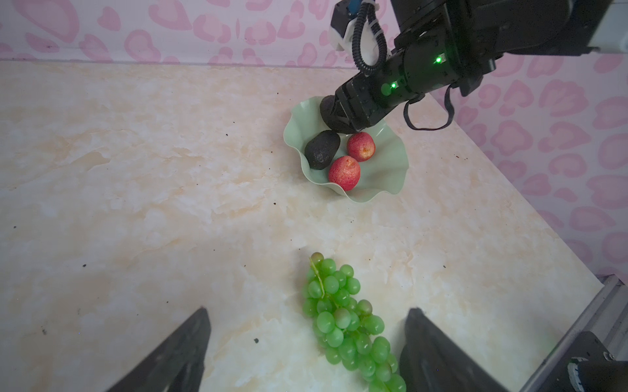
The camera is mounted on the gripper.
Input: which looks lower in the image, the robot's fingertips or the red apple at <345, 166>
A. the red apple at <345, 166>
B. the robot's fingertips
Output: B
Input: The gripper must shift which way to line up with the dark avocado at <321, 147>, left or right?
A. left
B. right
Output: B
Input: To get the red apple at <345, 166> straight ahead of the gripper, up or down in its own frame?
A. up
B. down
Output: B
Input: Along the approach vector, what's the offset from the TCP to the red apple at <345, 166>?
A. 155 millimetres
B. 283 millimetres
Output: B
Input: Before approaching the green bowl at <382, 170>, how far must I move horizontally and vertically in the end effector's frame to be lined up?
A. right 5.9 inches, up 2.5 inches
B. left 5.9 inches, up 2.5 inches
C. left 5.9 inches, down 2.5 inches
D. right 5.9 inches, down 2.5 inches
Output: D
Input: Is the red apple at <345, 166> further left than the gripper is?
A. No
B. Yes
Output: A
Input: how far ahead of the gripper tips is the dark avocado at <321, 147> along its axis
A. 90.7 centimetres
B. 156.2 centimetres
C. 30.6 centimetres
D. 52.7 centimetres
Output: C
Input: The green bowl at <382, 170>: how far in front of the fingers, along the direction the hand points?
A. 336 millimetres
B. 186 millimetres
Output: A
